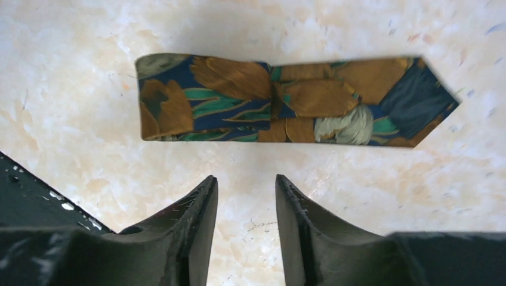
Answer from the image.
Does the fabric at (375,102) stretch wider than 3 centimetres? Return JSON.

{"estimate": true}

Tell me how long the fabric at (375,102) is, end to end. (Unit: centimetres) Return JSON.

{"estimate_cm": 26.9}

